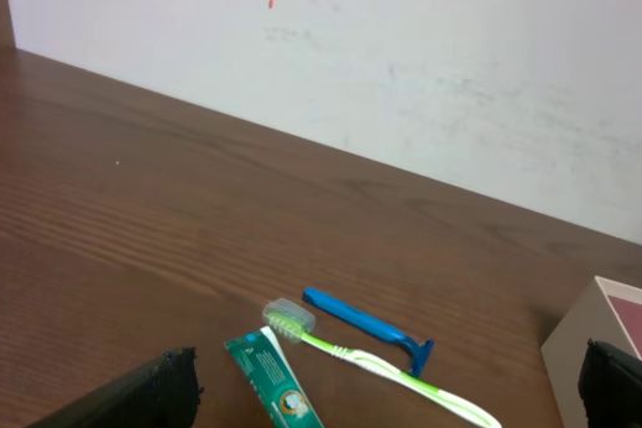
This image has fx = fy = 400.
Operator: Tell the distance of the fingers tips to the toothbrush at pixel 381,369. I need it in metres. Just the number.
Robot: 0.209
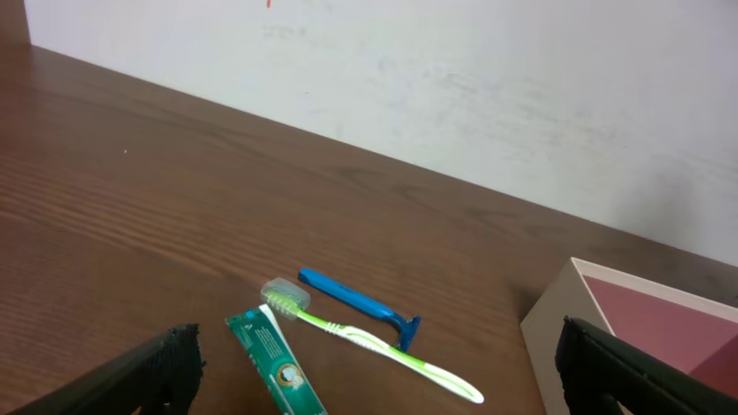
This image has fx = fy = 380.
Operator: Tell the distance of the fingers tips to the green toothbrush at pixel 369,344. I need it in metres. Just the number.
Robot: 0.209
